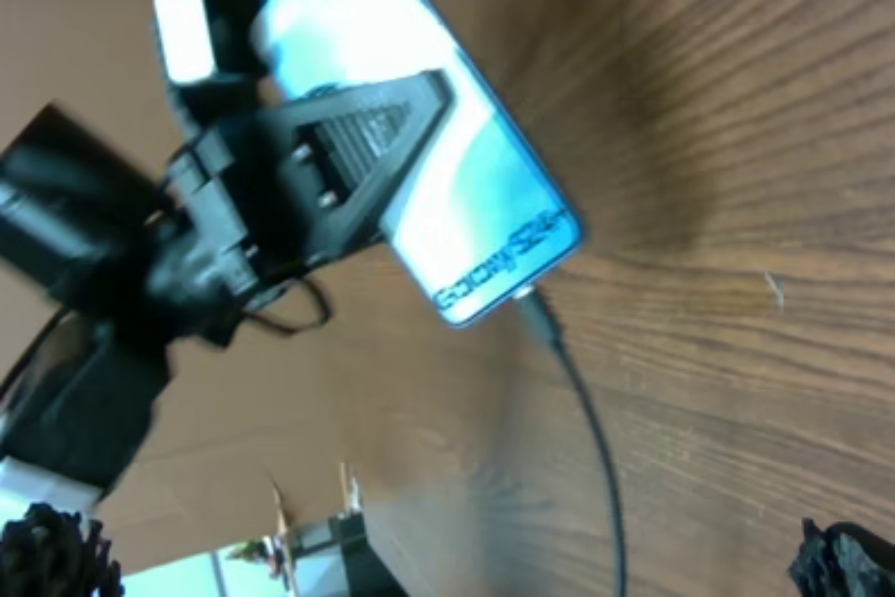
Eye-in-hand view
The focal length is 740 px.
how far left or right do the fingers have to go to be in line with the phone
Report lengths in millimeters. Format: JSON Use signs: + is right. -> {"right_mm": 4}
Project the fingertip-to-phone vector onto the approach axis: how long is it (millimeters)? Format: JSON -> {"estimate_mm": 195}
